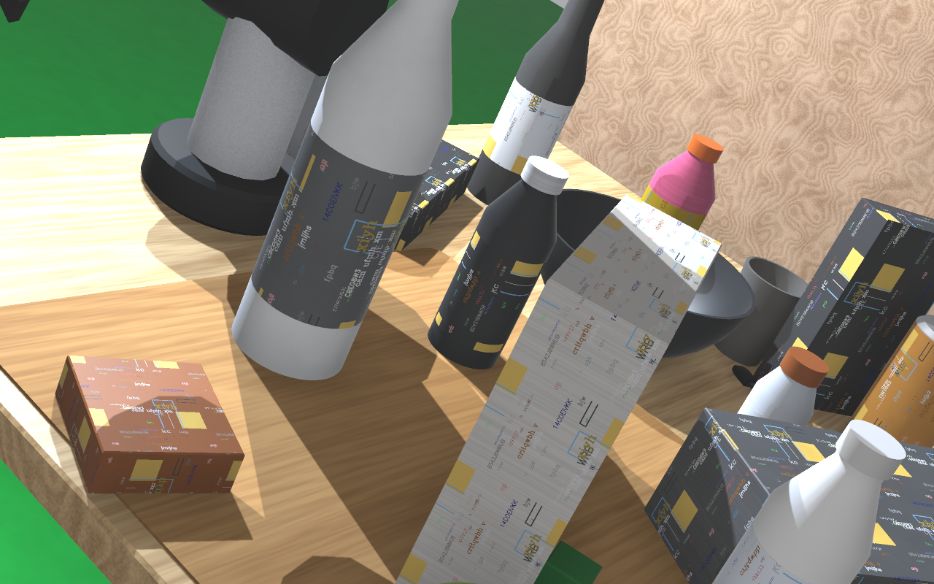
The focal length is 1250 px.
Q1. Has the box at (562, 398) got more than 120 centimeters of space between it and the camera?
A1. No.

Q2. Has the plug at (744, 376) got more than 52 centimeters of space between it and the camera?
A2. Yes.

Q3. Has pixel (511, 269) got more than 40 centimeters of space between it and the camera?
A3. Yes.

